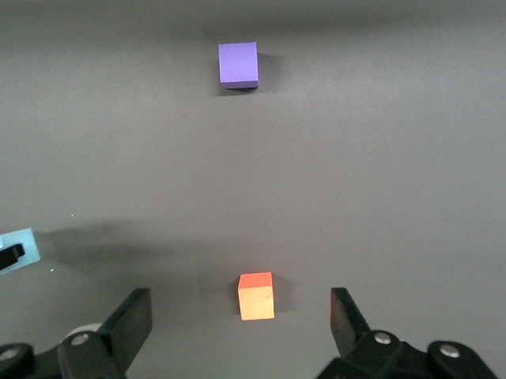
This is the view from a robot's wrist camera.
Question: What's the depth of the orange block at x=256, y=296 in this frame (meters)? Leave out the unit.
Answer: 0.552

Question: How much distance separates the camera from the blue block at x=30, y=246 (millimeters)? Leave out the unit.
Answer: 548

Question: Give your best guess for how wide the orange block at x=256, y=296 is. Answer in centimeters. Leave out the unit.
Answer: 6.6

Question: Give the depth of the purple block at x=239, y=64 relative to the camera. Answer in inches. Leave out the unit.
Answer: 19.3

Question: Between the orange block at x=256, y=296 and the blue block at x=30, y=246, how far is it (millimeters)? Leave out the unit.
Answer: 419

